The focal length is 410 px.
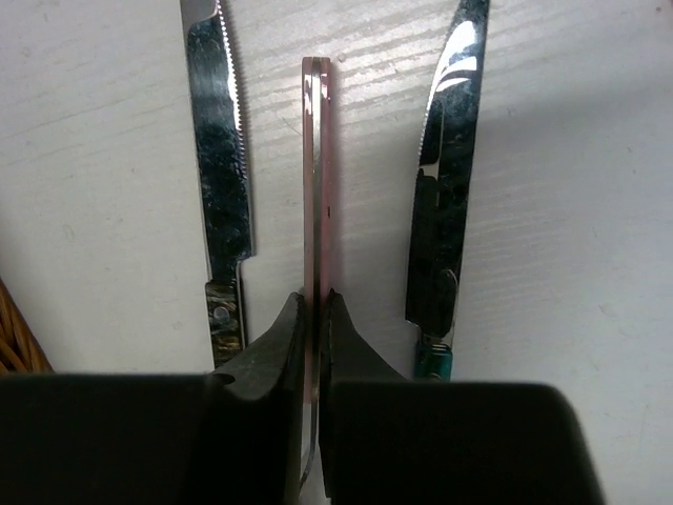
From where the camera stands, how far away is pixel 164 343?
16.5 centimetres

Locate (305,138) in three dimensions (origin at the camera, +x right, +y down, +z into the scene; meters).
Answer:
(-0.010, -0.039, 0.134)

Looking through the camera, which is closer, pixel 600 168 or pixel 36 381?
pixel 36 381

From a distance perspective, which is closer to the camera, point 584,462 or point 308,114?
point 584,462

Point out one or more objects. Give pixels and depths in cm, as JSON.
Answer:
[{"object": "thin pinkish utensil", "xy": [317, 158], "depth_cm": 13.5}]

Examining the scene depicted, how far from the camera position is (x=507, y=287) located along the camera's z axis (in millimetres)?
139

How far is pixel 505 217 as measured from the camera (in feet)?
0.435

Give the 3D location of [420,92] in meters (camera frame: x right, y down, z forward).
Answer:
(0.025, -0.051, 0.125)

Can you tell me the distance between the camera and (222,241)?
14.6cm

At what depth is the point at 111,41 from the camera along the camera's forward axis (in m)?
0.134

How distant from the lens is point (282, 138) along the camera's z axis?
5.32 inches

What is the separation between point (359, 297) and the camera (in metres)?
0.147

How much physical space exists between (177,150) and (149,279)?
0.167 feet

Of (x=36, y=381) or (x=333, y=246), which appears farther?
(x=333, y=246)

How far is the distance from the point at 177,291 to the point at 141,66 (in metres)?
0.080

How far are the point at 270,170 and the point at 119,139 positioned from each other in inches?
2.18

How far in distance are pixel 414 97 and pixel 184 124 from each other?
7.7 centimetres

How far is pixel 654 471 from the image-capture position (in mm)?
152
